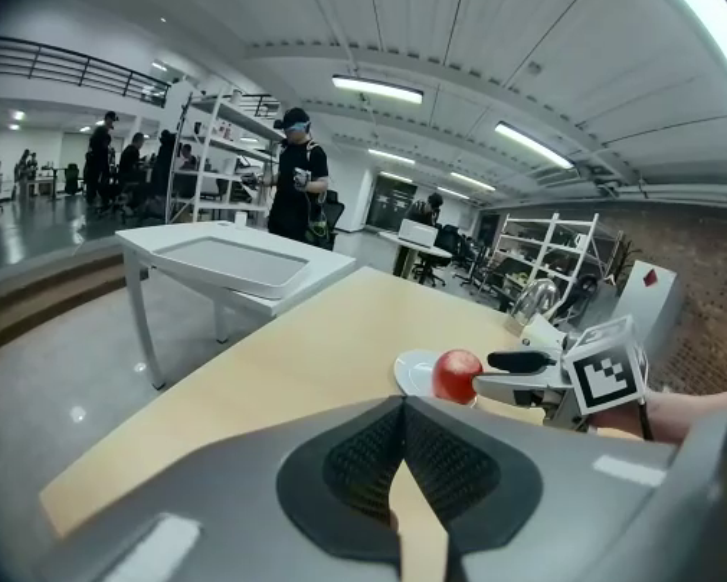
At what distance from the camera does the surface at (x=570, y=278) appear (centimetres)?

212.7

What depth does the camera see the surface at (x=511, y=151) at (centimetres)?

292.0

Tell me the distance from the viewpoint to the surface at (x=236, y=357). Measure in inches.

11.7

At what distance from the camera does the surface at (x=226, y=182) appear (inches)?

124.4

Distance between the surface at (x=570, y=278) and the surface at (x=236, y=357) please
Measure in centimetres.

346.9

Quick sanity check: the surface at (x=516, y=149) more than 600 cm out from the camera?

No

